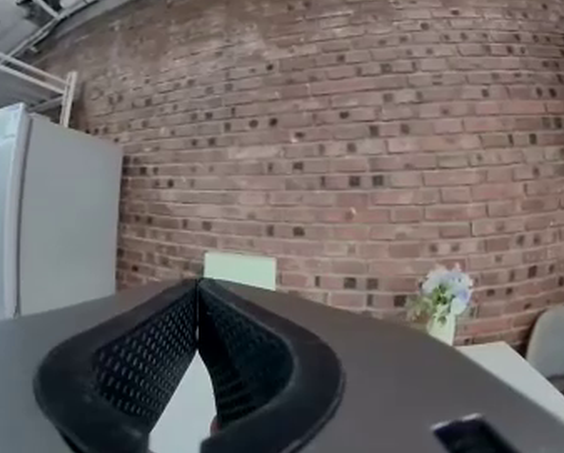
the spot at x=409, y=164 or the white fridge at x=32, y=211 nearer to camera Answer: The white fridge at x=32, y=211.
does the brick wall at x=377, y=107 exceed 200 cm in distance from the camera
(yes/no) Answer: No.
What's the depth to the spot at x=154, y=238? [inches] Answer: 40.8 in.
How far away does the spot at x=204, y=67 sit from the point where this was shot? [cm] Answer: 91.2 cm.
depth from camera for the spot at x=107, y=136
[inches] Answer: 40.4 in.
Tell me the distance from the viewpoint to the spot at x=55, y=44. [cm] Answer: 103.5 cm.
